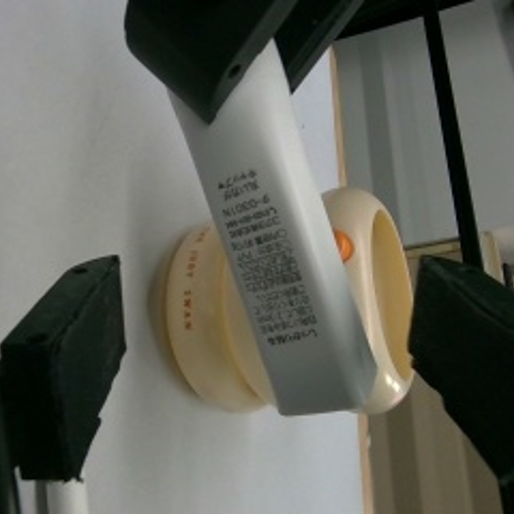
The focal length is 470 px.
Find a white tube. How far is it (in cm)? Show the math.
Location: (247, 148)
Edge pixels: (231, 95), (336, 410)
Size in the image = √((336 − 231)² + (410 − 95)²) = 332 px
Physical size ≈ 6.5 cm
Distance = focal length × physical size / size in the image = 470 × 6.5 / 332 = 9.2 cm
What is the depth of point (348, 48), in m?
1.755
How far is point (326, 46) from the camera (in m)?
0.107
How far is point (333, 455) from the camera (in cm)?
37.5
